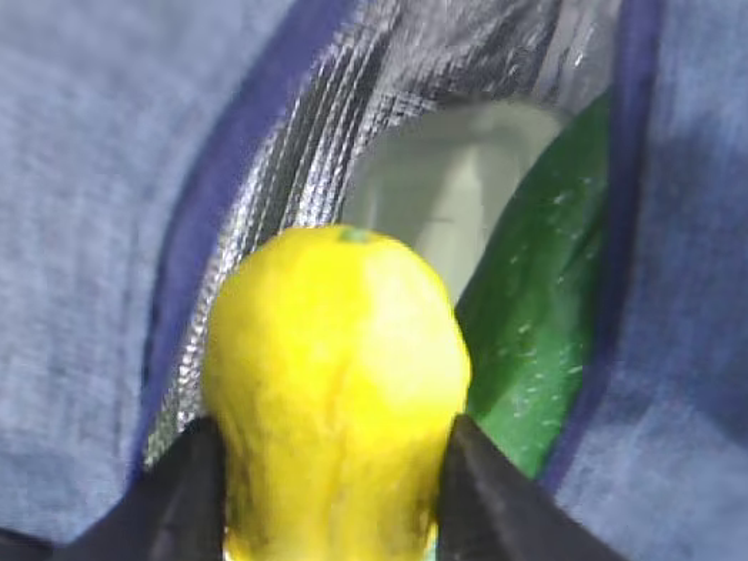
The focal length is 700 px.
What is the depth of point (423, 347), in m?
0.109
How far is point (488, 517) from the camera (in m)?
0.087
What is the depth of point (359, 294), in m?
0.106
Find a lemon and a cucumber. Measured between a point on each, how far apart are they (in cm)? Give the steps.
Lemon: pixel (336, 378), depth ≈ 10.3 cm
Cucumber: pixel (526, 306), depth ≈ 15.2 cm
Gap in the image plane ≈ 4.3 cm
Depth gap = 15.2 - 10.3 = 4.9 cm
Distance = sqrt(gap in the image plane^2 + depth gap^2) = sqrt(4.3^2 + 4.9^2) = 6.5 cm
